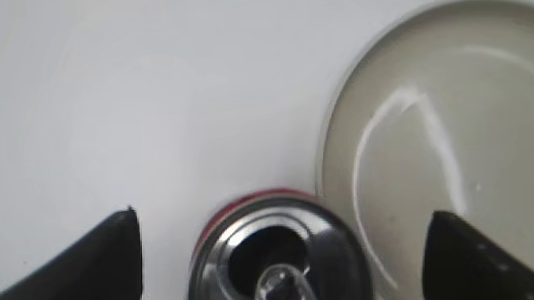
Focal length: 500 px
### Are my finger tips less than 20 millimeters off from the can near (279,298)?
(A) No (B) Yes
(A)

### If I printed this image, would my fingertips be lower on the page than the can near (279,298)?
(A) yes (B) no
(B)

